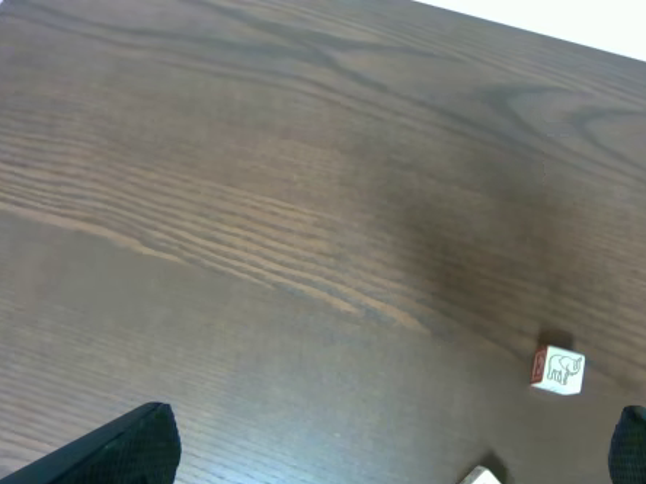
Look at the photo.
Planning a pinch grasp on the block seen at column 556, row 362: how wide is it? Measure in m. I'd say 0.037 metres.
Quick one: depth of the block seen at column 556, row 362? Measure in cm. The camera is 36.5 centimetres from the block seen at column 556, row 362.
